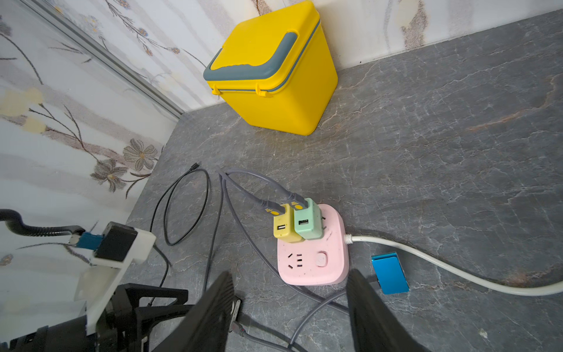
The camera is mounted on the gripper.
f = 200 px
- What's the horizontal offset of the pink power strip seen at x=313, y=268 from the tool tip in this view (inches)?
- Should be 1.4 inches right.
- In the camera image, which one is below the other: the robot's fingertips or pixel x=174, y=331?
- In the camera image, pixel x=174, y=331 is below the robot's fingertips.
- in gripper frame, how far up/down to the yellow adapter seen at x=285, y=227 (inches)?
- You'd move 3.3 inches down.
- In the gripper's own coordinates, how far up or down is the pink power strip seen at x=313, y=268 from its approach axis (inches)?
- Shift 5.2 inches down.
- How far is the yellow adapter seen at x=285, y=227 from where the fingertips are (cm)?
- 15.7 centimeters, roughly.
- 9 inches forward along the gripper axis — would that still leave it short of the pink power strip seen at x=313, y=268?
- nope
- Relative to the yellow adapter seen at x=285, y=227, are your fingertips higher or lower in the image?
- The fingertips are lower in the image.
